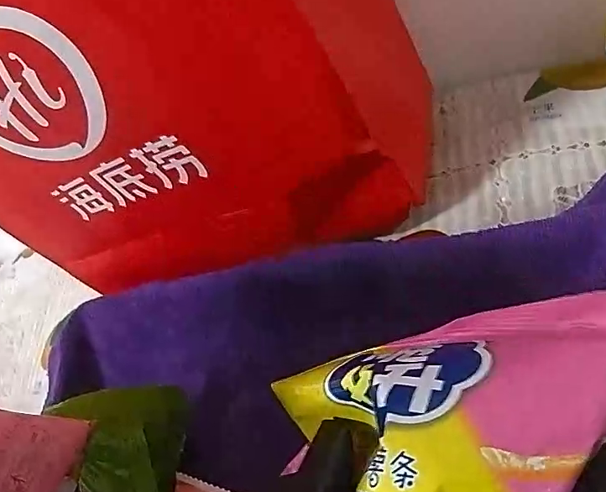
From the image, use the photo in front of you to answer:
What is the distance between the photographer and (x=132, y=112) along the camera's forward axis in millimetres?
180

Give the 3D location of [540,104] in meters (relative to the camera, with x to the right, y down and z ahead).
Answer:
(0.117, -0.076, 0.239)

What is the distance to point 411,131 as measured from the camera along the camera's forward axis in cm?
23.0

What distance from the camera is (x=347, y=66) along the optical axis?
17.4cm

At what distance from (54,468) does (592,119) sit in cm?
26.3

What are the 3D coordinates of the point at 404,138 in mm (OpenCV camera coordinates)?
(42, -46, 217)

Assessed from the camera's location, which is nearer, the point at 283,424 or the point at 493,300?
the point at 493,300

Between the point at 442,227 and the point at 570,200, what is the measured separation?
5.9cm

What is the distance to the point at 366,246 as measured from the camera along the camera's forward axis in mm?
196

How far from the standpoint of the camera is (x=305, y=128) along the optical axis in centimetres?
18.1

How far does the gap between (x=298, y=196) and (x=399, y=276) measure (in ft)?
0.180

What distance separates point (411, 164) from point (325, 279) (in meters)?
0.063

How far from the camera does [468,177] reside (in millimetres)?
237

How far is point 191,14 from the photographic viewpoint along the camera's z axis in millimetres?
145

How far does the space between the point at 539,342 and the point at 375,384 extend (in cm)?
3.1

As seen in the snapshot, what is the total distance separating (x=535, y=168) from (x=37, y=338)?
1.250ft

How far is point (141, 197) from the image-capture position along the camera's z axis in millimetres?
226

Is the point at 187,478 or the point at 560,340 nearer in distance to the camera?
the point at 560,340

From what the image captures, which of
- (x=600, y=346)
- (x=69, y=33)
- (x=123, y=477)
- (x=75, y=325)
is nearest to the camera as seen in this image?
(x=600, y=346)

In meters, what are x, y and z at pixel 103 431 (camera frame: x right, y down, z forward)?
(-0.092, 0.075, 0.204)

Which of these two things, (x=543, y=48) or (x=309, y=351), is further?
(x=543, y=48)

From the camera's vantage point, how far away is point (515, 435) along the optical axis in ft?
0.239

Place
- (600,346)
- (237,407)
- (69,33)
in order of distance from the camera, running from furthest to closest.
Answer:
(237,407) > (69,33) > (600,346)
